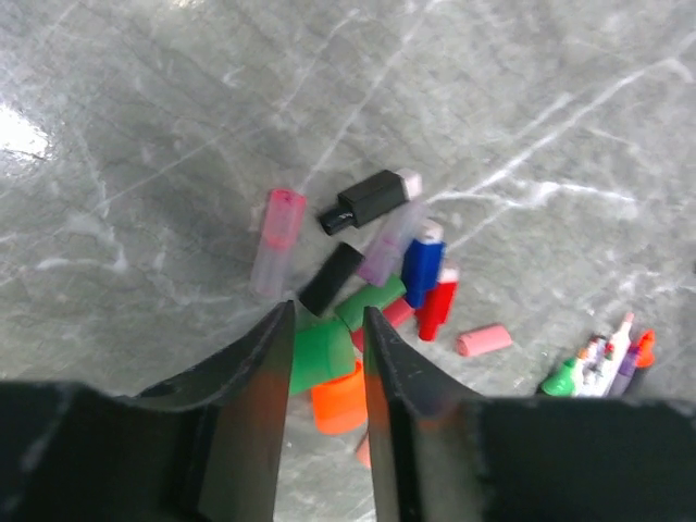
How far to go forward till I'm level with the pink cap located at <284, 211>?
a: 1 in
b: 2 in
a
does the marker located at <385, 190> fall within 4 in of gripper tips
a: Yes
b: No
a
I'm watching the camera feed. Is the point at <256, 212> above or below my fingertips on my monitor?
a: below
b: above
b
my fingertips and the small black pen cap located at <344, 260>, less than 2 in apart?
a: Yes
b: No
a
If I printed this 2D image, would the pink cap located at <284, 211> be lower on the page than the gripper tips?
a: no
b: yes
a
